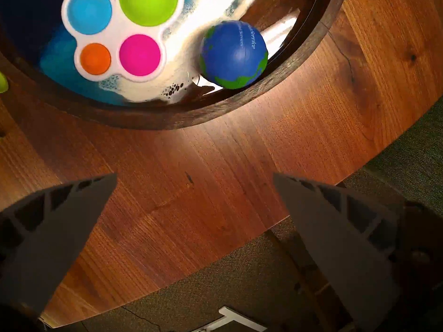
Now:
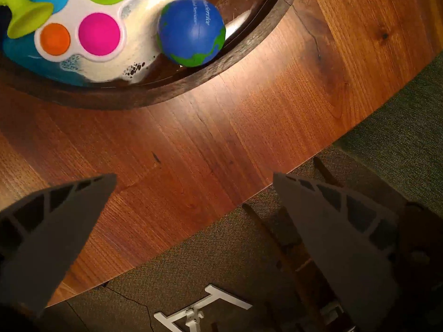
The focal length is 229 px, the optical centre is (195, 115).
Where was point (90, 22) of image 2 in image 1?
[131, 43]
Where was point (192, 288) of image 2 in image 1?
[206, 309]
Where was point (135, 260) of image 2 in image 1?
[162, 281]
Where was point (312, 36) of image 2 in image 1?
[346, 58]
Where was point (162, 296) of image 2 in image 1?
[174, 316]
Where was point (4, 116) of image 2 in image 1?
[37, 132]
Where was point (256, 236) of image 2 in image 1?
[274, 257]
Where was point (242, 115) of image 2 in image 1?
[276, 136]
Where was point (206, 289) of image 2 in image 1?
[220, 311]
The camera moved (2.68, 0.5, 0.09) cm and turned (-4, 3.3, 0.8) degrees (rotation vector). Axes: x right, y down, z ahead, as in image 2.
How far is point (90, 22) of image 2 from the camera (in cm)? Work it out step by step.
In image 1: (131, 43)
Lens distortion: too large to triangulate
Depth ≈ 22.5 cm
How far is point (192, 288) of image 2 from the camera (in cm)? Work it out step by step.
In image 1: (206, 309)
Lens distortion: too large to triangulate
Depth ≈ 136.5 cm
